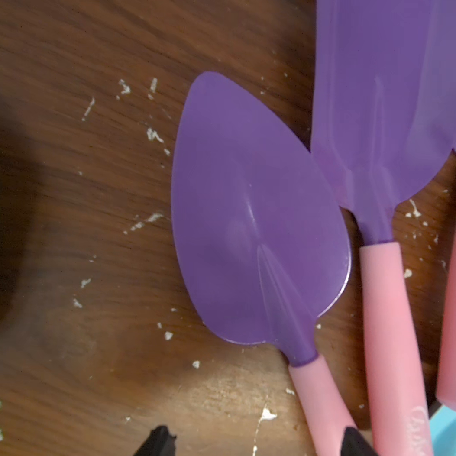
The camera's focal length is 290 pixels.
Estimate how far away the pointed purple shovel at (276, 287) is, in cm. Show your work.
Actual span ≈ 7.0 cm
Endpoints: (195, 308), (349, 270)
Span in pixels = √((349 − 195)² + (308 − 270)²) = 159 px
Depth = focal length × actual span ÷ span in pixels = 290 × 7.0 ÷ 159 = 12.8 cm
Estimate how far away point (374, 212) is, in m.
0.132
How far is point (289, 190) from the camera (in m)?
0.120
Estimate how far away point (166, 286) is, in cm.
12.7
